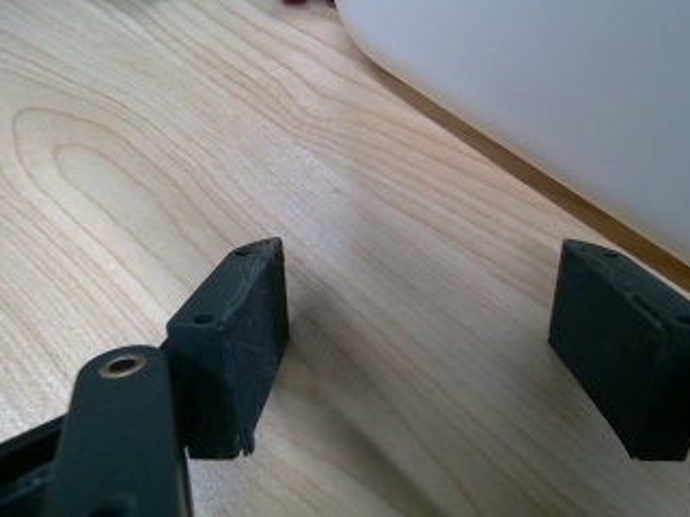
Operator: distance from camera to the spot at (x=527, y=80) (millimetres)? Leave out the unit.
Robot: 96
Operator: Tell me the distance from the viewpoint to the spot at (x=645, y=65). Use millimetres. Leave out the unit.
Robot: 76
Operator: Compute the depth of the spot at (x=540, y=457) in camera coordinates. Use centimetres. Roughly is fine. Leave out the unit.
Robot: 9
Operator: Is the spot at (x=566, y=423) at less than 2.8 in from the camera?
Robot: No.
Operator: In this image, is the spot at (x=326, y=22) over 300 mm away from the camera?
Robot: No.
